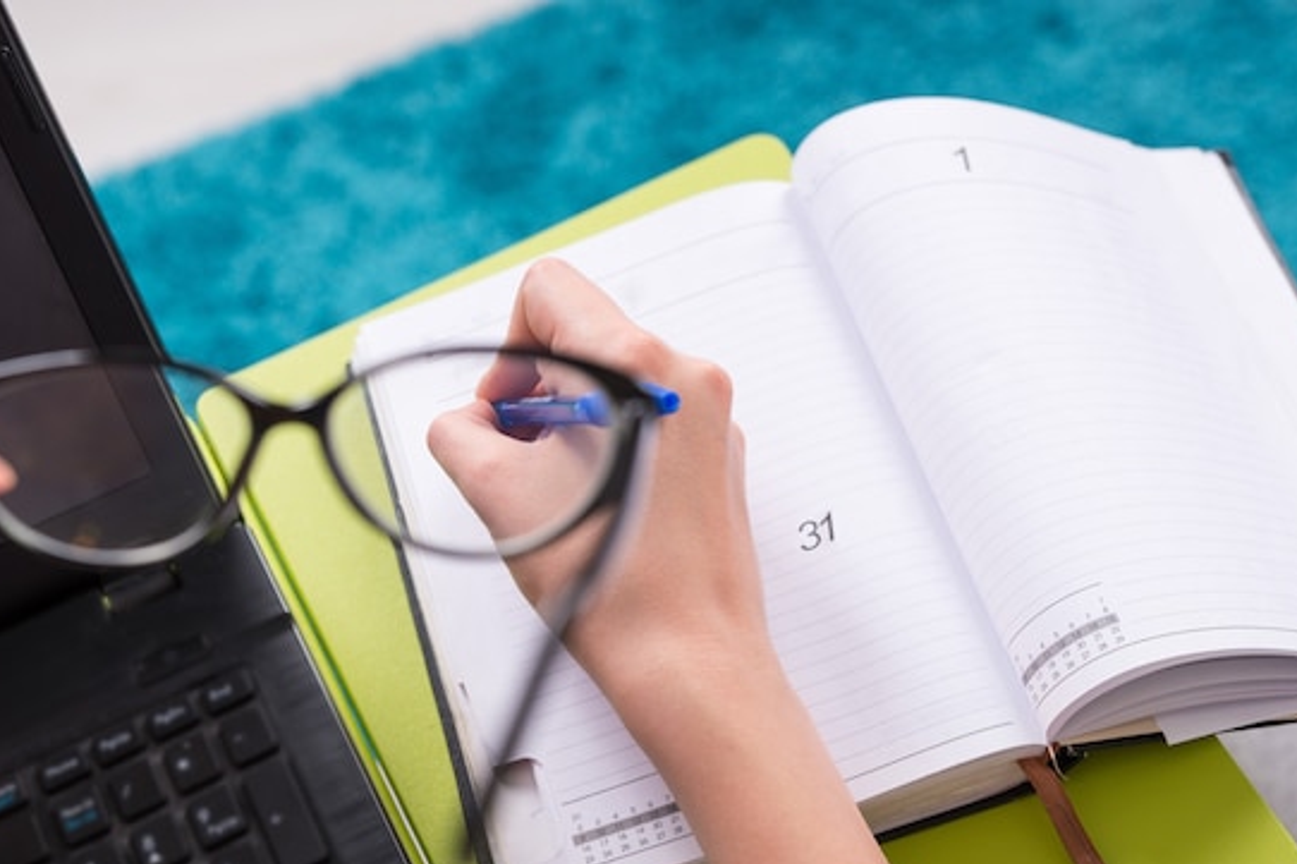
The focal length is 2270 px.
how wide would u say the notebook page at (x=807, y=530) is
approximately 147 mm
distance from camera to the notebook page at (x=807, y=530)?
approximately 653 mm
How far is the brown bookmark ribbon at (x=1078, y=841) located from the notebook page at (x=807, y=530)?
approximately 115 mm
